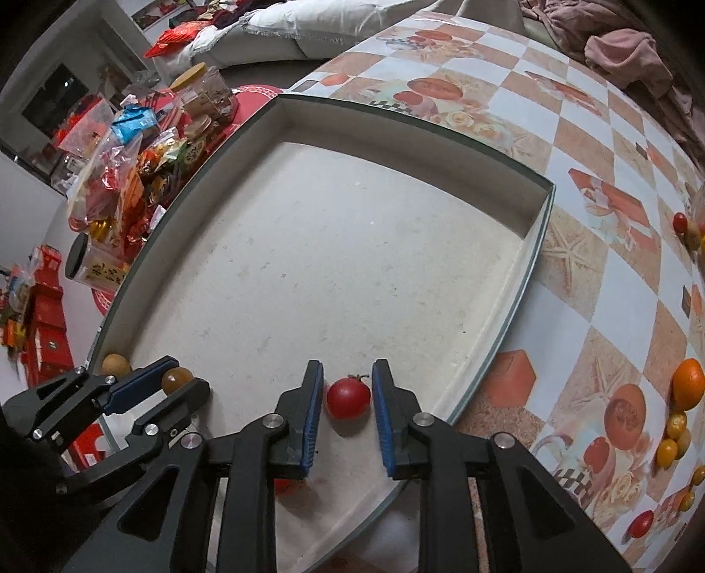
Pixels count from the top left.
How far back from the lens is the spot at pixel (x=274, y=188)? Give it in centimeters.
17.8 centimeters

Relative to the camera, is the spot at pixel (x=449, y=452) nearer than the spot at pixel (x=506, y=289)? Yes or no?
Yes

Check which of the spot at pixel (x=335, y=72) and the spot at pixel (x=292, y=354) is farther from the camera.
The spot at pixel (x=335, y=72)

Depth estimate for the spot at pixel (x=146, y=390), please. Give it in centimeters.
12.3 centimeters

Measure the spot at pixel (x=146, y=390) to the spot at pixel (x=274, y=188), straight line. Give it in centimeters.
15.9 centimeters

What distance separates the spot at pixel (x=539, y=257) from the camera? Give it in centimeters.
12.8 centimeters

